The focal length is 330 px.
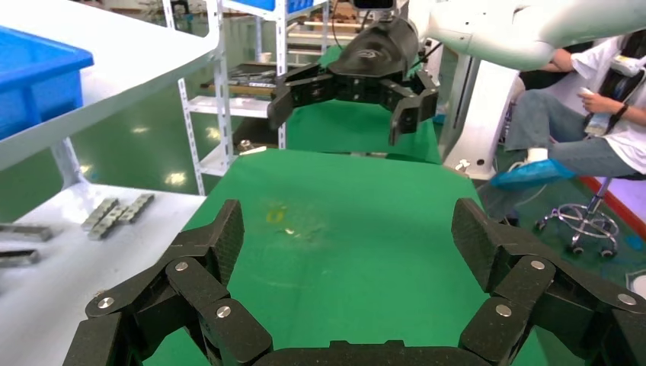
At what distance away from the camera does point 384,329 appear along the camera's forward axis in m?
0.446

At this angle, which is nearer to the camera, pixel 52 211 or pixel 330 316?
pixel 330 316

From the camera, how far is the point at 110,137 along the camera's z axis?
7.865 ft

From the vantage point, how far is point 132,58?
0.535 m

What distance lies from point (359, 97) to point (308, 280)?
0.969 feet

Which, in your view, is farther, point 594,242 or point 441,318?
point 594,242

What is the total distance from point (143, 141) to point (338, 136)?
1.751 m

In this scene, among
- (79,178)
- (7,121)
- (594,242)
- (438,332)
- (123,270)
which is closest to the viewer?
(7,121)

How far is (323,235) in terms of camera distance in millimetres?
596

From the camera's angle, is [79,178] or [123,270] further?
[79,178]

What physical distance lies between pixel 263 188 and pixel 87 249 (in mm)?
359

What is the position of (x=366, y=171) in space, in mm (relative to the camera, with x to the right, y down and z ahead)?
(100, -38, 789)

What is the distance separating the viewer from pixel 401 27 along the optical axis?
35.9 centimetres

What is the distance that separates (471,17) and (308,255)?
443mm

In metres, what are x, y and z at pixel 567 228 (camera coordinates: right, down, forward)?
(1.377, 0.233, 1.853)

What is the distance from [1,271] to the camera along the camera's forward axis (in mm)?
572

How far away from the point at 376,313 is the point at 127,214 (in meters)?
0.588

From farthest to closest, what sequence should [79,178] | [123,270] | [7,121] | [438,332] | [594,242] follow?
[594,242], [79,178], [123,270], [438,332], [7,121]

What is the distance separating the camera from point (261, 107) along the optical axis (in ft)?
4.560

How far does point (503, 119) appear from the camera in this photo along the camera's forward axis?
161.2cm

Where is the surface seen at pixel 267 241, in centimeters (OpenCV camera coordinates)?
(-9.7, 9.4, 57.5)

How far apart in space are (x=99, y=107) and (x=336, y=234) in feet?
1.317

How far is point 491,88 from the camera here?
153.8cm
